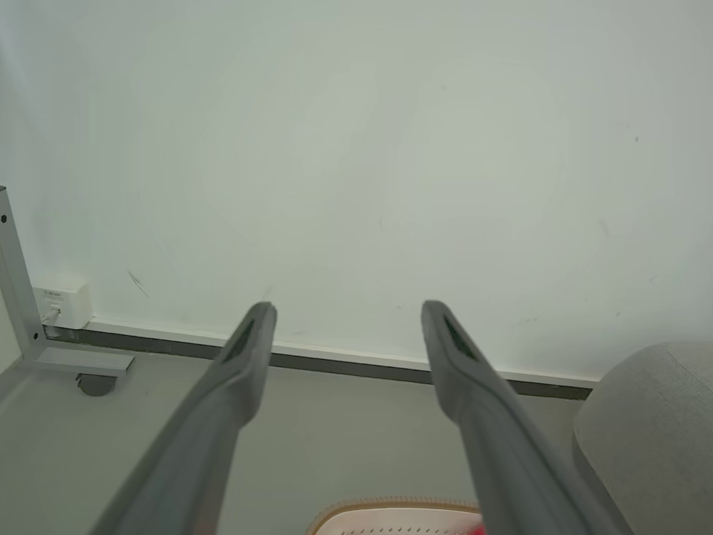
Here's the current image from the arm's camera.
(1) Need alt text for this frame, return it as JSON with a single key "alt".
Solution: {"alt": "Wrist camera view of two grey gripper fingers in front of a plain white wall and grey floor"}
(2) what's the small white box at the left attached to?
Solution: the white wall, near the floor
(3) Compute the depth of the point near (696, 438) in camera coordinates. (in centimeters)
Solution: 45.5 cm
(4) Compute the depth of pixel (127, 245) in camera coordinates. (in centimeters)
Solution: 67.9 cm
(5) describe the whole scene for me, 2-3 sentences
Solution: Two grey gripper fingers reach in from the bottom of the view, facing a mostly bare white wall with a few scuffs above a grey floor. A light-coloured container with a perforated side and something red in it is partly visible at the bottom, and a rounded grey upholstered-looking object sits at the right. On the left there's part of a metal frame with a caster-like foot and a white box on the wall.
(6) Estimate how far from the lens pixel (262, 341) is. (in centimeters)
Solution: 9.1 cm
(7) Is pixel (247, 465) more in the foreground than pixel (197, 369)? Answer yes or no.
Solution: yes
